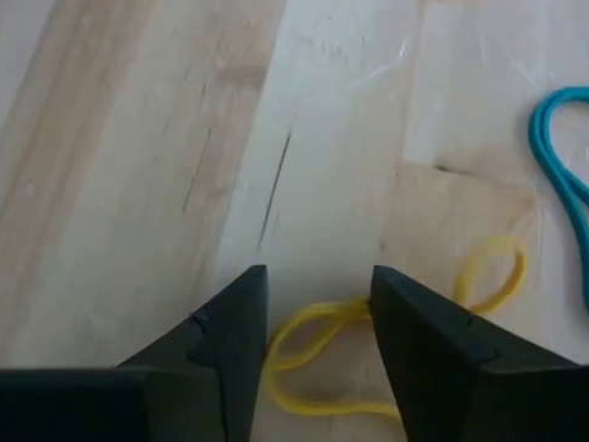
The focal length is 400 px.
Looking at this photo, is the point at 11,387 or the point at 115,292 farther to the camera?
the point at 115,292

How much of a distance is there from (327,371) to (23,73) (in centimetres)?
9.9

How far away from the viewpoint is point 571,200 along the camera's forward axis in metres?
0.094

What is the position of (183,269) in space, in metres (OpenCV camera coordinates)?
(-0.024, 0.011, 0.087)

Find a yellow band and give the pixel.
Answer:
(312,352)

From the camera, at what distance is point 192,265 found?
3.44 inches

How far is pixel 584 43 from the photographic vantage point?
4.11 inches

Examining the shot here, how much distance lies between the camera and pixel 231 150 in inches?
3.68

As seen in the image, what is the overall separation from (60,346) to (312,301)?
0.172ft

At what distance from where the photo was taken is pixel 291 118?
9.6cm

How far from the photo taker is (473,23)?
0.343 feet

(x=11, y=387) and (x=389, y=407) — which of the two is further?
(x=389, y=407)

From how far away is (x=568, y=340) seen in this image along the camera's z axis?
0.288 ft

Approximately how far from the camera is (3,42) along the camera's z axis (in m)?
0.096

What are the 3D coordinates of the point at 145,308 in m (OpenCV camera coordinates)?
(-0.032, 0.019, 0.084)

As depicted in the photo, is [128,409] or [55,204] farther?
[55,204]
